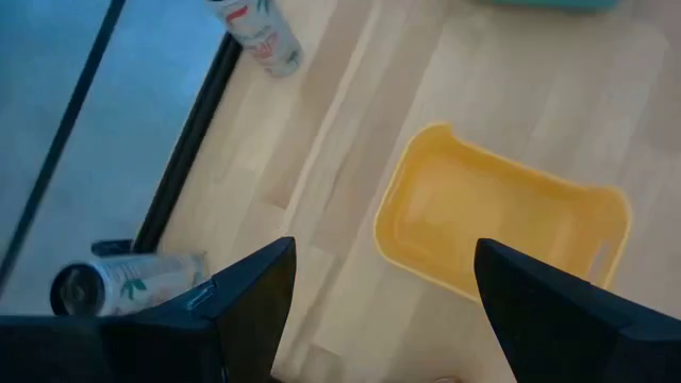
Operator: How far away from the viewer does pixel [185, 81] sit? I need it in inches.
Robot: 57.3 inches
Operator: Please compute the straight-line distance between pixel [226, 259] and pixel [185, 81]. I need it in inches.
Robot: 50.1 inches
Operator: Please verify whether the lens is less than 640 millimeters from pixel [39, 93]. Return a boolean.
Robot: False
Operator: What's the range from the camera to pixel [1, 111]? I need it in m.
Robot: 1.619 meters
